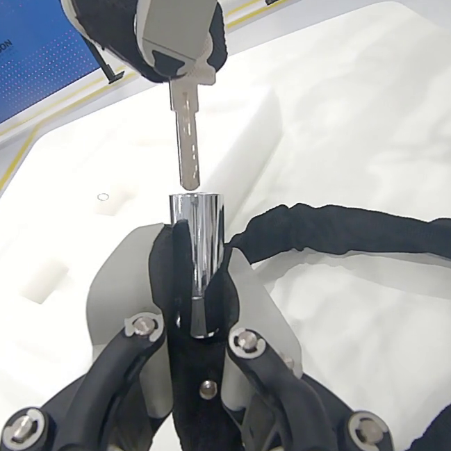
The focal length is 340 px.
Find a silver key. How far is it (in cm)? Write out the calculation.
Location: (187, 128)
Opposite edges: (183, 79), (186, 189)
Apparent span = sqrt((186 - 183)^2 + (189 - 79)^2) = 110 px
Actual span ≈ 3.7 cm
Distance from the camera = focal length * actual span / apparent span = 340 * 3.7 / 110 = 11.4 cm
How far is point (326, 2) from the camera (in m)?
1.97
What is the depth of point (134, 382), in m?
0.08
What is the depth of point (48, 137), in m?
0.58
